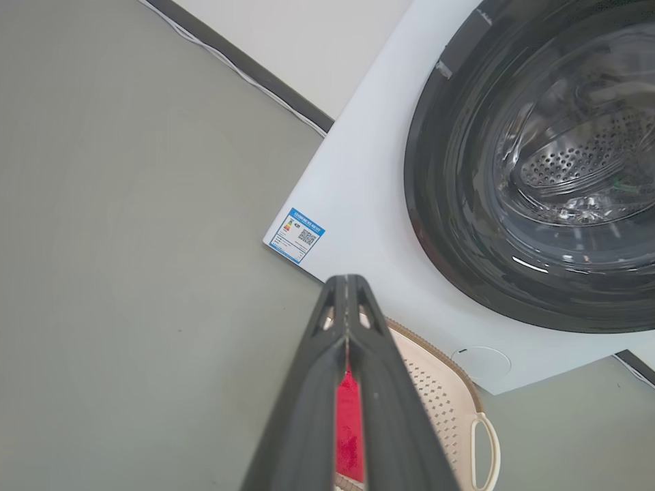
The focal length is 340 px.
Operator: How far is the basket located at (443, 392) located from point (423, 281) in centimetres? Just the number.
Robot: 18.6
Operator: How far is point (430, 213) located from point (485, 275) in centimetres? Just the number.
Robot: 12.9
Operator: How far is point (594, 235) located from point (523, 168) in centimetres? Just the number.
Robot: 14.7
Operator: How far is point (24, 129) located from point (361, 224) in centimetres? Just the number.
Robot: 57.9
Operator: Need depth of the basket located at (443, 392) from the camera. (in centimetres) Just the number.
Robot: 54.4
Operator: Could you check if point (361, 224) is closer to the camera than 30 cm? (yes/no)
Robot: no
